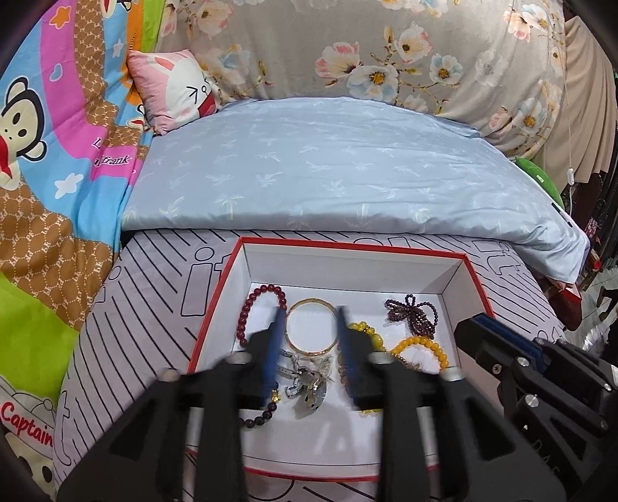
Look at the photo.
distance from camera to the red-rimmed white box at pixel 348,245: 0.21 m
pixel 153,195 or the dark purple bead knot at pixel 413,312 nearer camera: The dark purple bead knot at pixel 413,312
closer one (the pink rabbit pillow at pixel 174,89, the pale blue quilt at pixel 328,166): The pale blue quilt
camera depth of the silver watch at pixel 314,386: 0.17 m
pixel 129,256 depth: 0.27 m
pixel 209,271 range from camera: 0.26 m
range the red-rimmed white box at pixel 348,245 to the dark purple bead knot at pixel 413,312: 0.10 m
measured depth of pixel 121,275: 0.25 m
